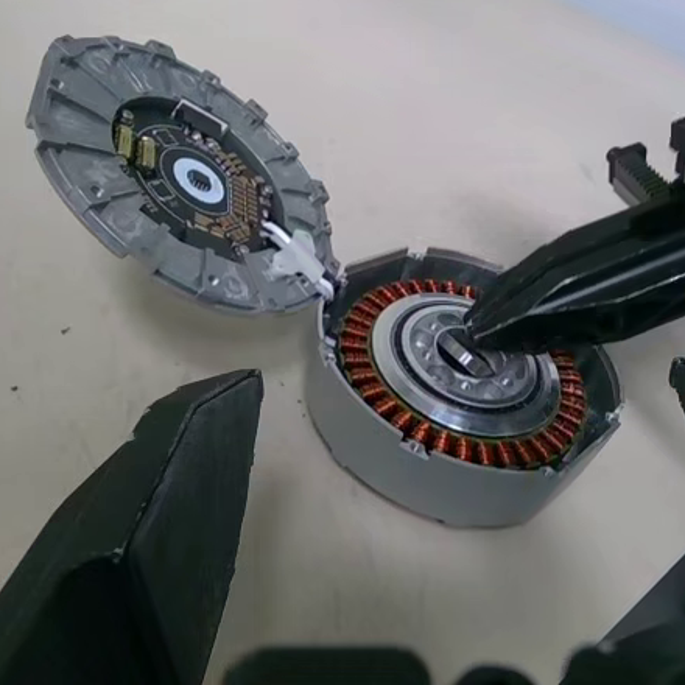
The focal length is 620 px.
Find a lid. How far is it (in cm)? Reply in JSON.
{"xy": [170, 167], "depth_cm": 15.2}
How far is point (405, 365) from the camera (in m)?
0.161
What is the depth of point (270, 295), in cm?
14.9
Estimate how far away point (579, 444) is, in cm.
16.4
